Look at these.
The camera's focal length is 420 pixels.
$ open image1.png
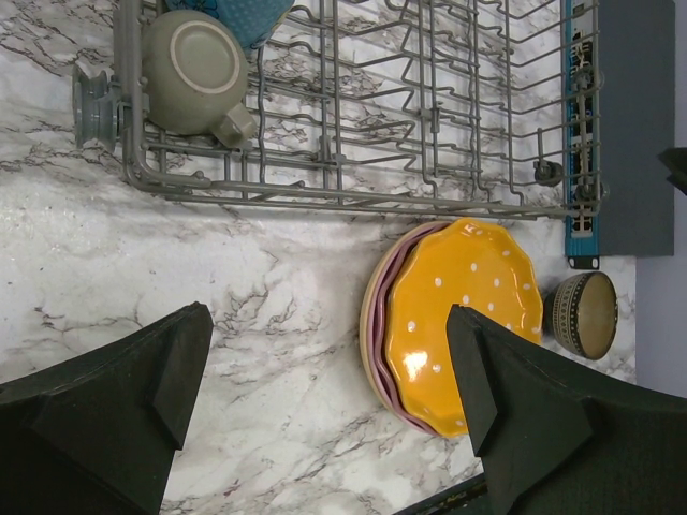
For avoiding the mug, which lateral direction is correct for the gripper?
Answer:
right
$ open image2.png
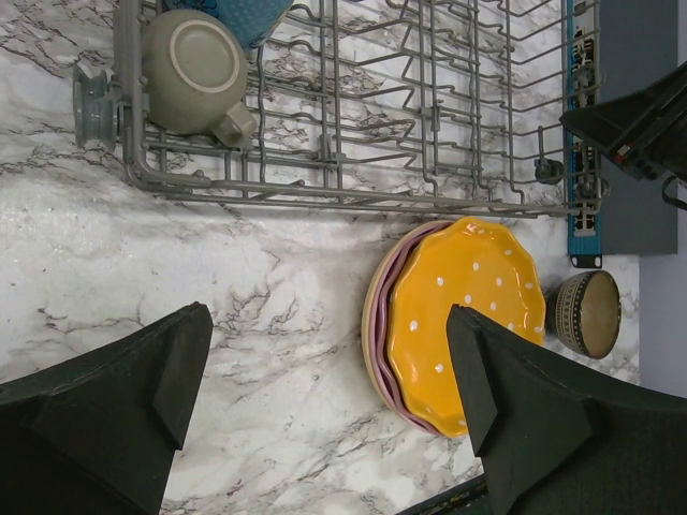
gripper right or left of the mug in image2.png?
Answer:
right
